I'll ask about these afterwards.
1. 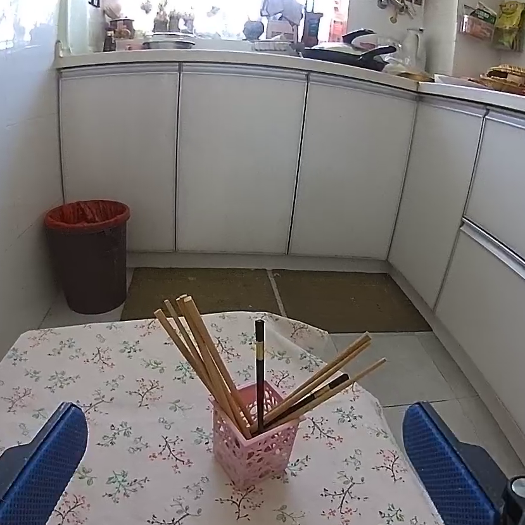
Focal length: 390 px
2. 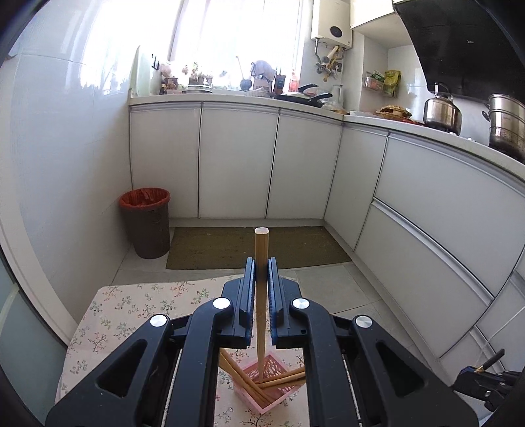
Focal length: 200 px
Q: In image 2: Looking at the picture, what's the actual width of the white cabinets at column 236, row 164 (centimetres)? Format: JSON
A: {"result_cm": 38.6}
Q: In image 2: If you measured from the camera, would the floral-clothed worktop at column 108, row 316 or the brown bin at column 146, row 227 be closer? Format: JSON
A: {"result": "floral-clothed worktop"}
